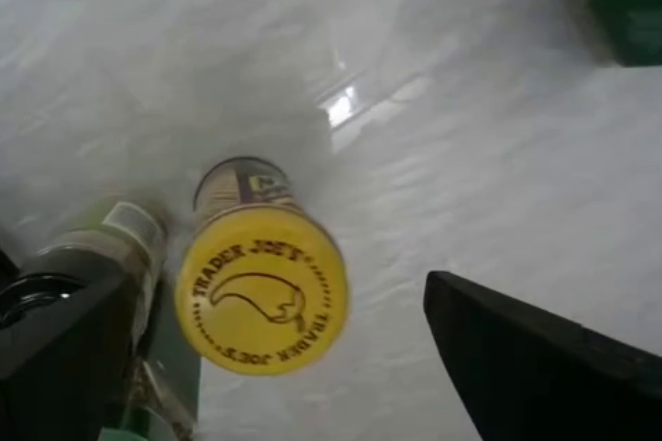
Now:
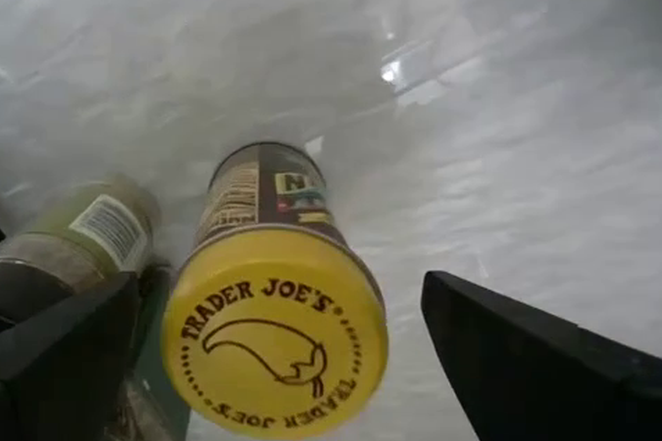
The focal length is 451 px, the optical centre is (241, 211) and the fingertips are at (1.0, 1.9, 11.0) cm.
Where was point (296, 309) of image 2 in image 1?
[277, 261]
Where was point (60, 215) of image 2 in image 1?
[89, 218]
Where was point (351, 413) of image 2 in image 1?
[329, 342]
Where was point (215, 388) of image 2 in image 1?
[223, 335]
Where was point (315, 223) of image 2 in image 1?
[284, 203]
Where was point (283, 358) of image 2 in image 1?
[272, 302]
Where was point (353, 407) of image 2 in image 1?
[329, 335]
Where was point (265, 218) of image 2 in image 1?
[246, 202]
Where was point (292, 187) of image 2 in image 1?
[264, 185]
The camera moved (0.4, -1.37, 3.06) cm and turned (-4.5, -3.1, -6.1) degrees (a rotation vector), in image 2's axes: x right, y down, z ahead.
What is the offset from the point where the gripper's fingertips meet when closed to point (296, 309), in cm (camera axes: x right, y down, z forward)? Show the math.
In image 1: (277, 261)
Lens distortion: small
Corrected for the turn = (277, 261) rotated by (4.5, 3.1, 6.1) degrees = (298, 230)
Parallax in y = 230 - 309 = -79 px
Pixels from centre = 230 - 211 = 19 px
Depth = (focal length × move down - pixels from centre × move ahead) / parallax = (451 × (-1.37) - 19 × 3.06) / (-79) = (-617.87 - 58.14) / (-79) = -676.01 / (-79) = 8.6 cm
Right of the camera = (x - centre x) × depth / focal length = (296 - 241) × 8.6 / 451 = 1.0 cm
Down from the camera = (y - centre y) × depth / focal length = (309 - 211) × 8.6 / 451 = 1.9 cm
Offset = (right, down, depth) - fingertips = (1.0, 1.9, 8.6) - (1.0, 1.9, 11.0) = (0.0, 0.0, -2.4) cm
Between the fingers? yes
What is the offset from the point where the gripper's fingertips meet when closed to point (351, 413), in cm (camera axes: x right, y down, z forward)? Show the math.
In image 1: (329, 342)
Lens distortion: small
Corrected for the turn = (329, 342) rotated by (4.5, 3.1, 6.1) degrees = (340, 315)
Parallax in y = 315 - 413 = -98 px
Pixels from centre = 315 - 211 = 104 px
Depth = (focal length × move down - pixels from centre × move ahead) / parallax = (451 × (-1.37) - 104 × 3.06) / (-98) = (-617.87 - 318.24) / (-98) = -936.11 / (-98) = 9.6 cm
Right of the camera = (x - centre x) × depth / focal length = (351 - 241) × 9.6 / 451 = 2.3 cm
Down from the camera = (y - centre y) × depth / focal length = (413 - 211) × 9.6 / 451 = 4.3 cm
Offset = (right, down, depth) - fingertips = (2.3, 4.3, 9.6) - (1.0, 1.9, 11.0) = (1.3, 2.4, -1.4) cm
Between the fingers? no
